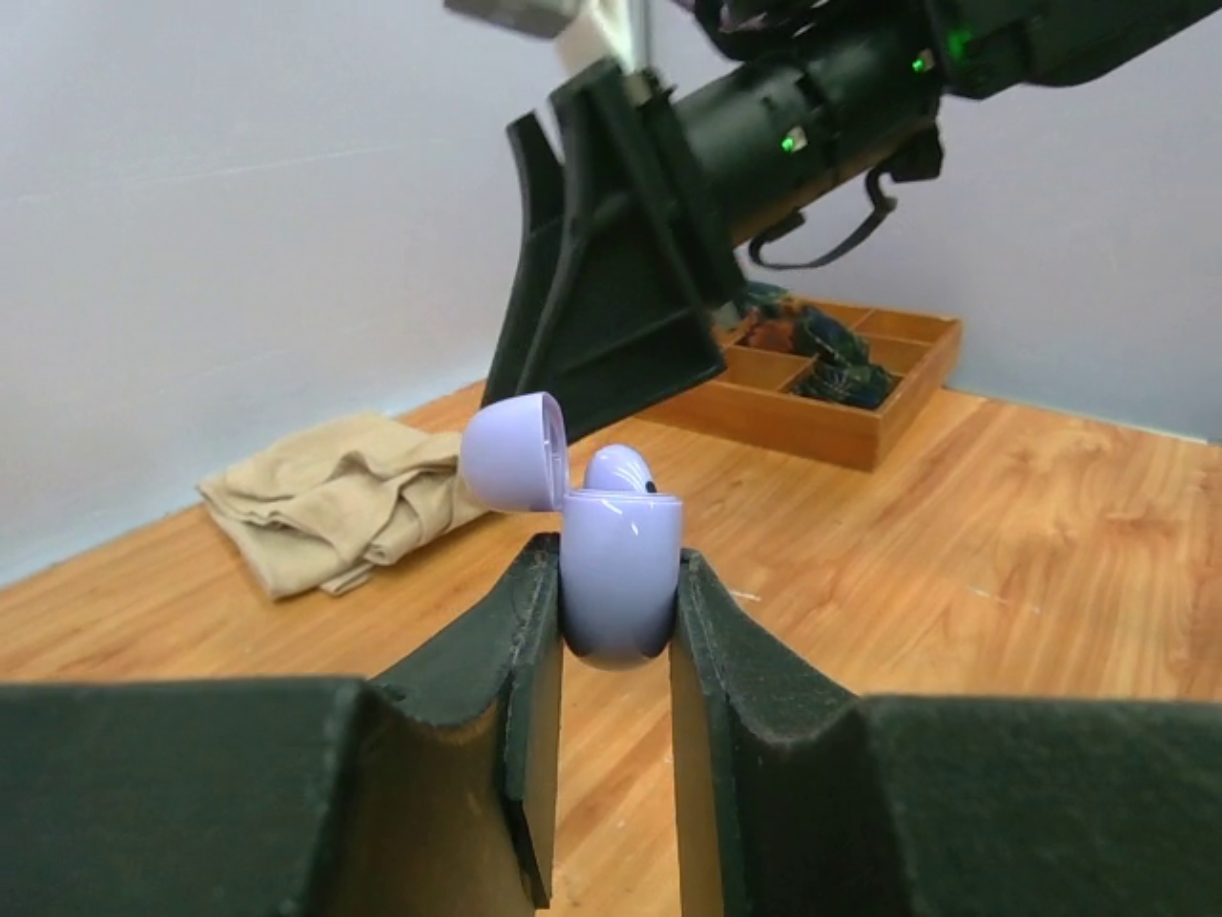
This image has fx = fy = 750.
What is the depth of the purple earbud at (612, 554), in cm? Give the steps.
True size ≈ 4.8 cm
Edges: (514, 398), (667, 641)
Apparent size = √((667 − 514)² + (641 − 398)²) = 287 px
Distance = focal length × true size ÷ apparent size = 750 × 4.8 ÷ 287 = 12.5 cm
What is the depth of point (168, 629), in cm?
46.0
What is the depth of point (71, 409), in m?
0.541
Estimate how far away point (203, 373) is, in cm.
60.7
